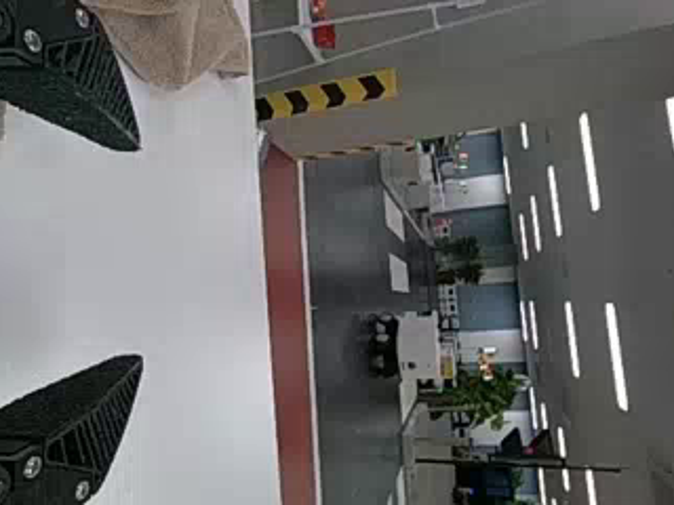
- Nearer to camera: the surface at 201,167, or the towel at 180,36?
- The towel at 180,36.
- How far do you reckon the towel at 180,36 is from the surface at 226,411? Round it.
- Approximately 1 ft.
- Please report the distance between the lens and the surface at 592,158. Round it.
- Approximately 19 ft.
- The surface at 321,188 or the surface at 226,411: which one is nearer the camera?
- The surface at 226,411.
